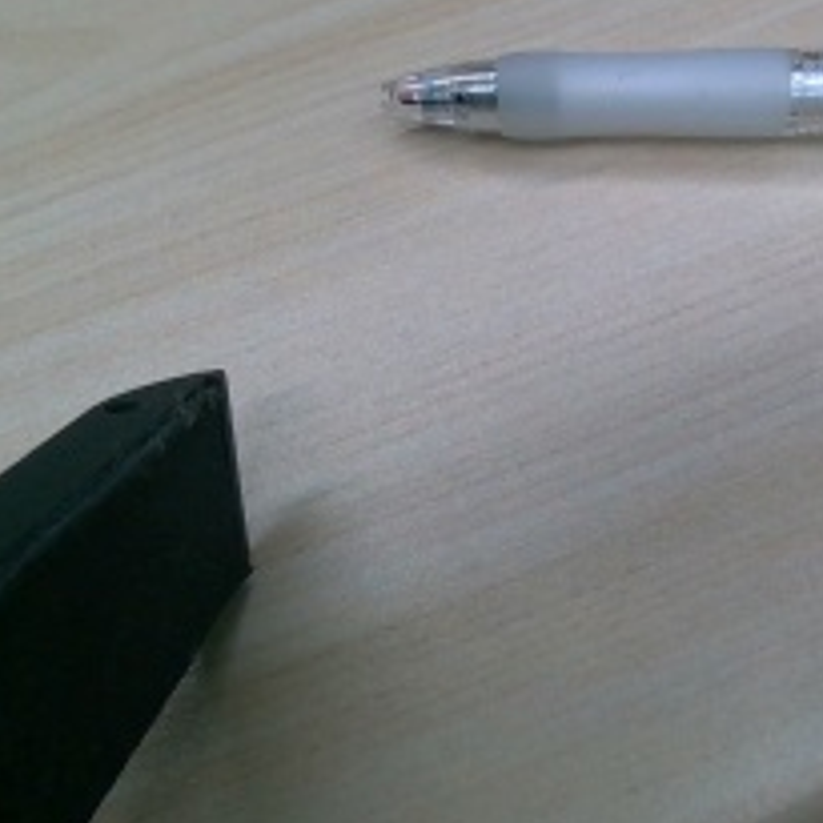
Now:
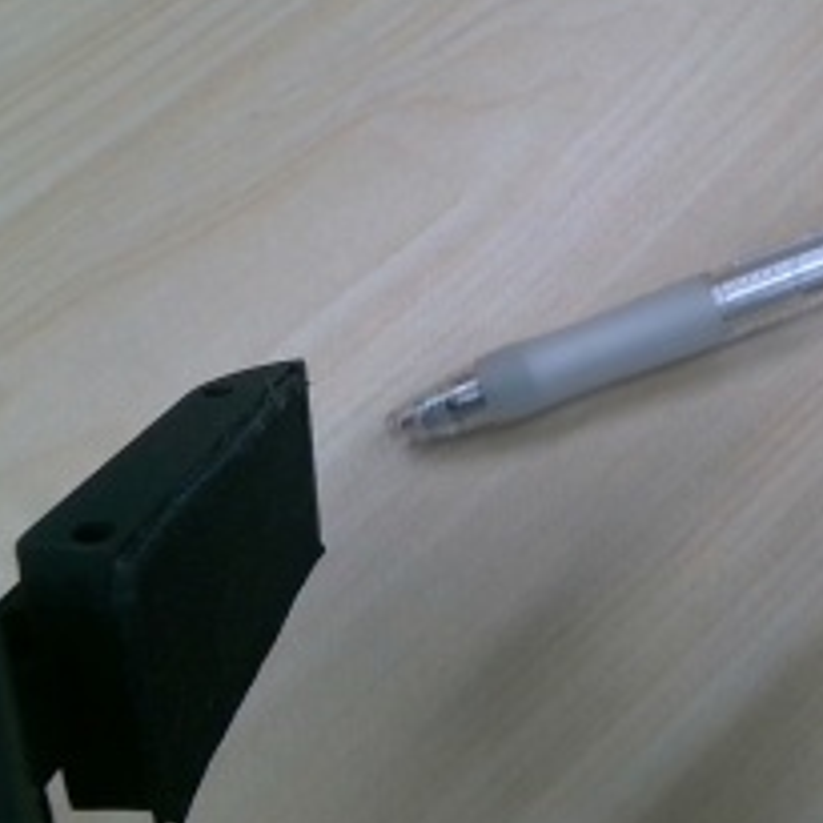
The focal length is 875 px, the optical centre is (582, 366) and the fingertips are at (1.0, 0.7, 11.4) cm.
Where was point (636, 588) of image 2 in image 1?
[594, 343]
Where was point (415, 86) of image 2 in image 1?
out of view
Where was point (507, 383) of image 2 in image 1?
[529, 93]
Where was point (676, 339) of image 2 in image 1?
[731, 113]
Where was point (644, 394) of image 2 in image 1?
[675, 167]
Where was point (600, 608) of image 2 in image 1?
[547, 349]
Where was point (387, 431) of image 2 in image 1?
[381, 102]
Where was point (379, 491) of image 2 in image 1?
[350, 164]
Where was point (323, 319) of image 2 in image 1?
out of view
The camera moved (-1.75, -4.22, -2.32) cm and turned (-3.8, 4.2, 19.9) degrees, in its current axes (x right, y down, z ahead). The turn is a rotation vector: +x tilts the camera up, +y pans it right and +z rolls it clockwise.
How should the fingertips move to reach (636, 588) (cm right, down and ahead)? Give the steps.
Match in image 1: (594, 343)
Lens distortion: small
With the camera's turn undone = (594, 343) rotated by (3.8, -4.2, -19.9) degrees = (512, 294)
Disparity in y = 294 - 588 = -294 px
Pixels from centre = 294 - 366 = -72 px
Depth = (focal length × move down - pixels from centre × move ahead) / disparity = (875 × (-4.22) - (-72) × (-2.32)) / (-294) = (-3692.5 - 167.04) / (-294) = -3859.54 / (-294) = 13.1 cm
Right of the camera = (x - centre x) × depth / focal length = (636 - 582) × 13.1 / 875 = 0.8 cm
Down from the camera = (y - centre y) × depth / focal length = (588 - 366) × 13.1 / 875 = 3.3 cm
From the fingertips = (right, down, depth) - fingertips = (0.8, 3.3, 13.1) - (1.0, 0.7, 11.4) = (-0.2, 2.6, 1.7) cm
Would the fingertips close on that exact spot? no
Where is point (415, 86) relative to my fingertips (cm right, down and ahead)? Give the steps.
Match in image 1: out of view, so can't triangulate
Estimated depth ≈ 17.2 cm
Right of the camera = (x - centre x) × depth / focal length = (415 - 582) × 17.2 / 875 = -3.3 cm
Down from the camera = (y - centre y) × depth / focal length = (86 - 366) × 17.2 / 875 = -5.5 cm
From the fingertips = (right, down, depth) - fingertips = (-3.3, -5.5, 17.2) - (1.0, 0.7, 11.4) = (-4.3, -6.2, 5.8) cm
Would the fingertips close on that exact spot? no
